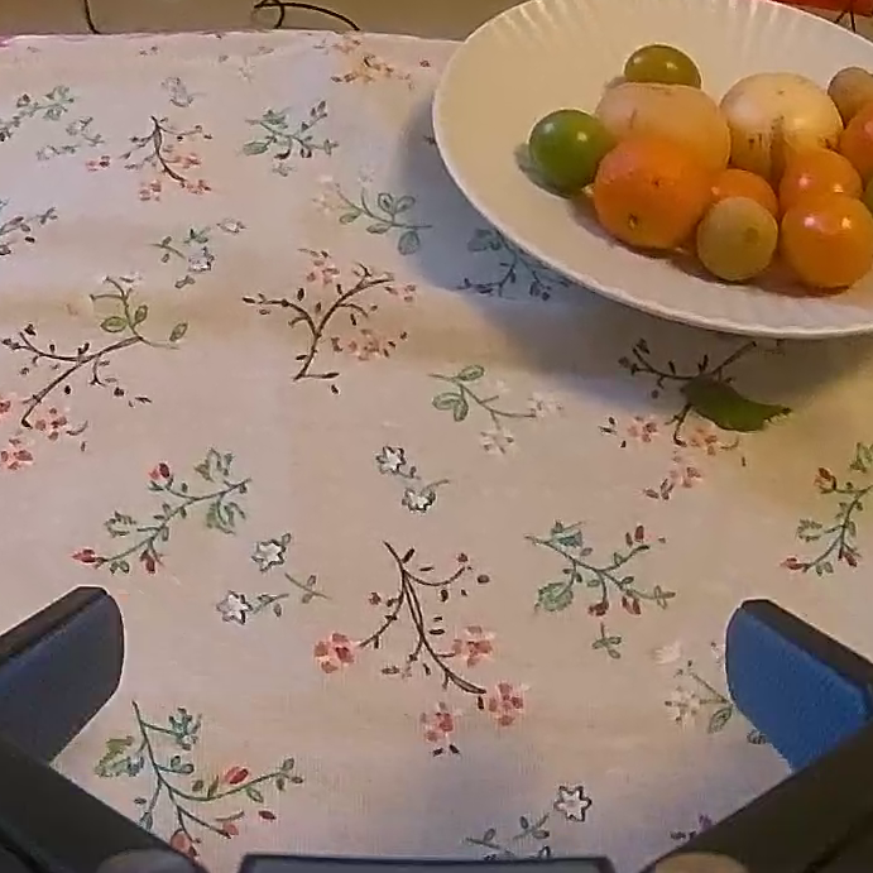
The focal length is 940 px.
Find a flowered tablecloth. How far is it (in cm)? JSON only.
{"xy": [202, 407], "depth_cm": 27.9}
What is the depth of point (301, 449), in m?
0.273
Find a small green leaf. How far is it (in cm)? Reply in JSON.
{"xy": [735, 409], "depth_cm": 28.9}
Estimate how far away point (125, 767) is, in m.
0.209
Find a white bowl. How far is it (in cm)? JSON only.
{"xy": [716, 306], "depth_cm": 26.3}
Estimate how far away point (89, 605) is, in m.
0.125
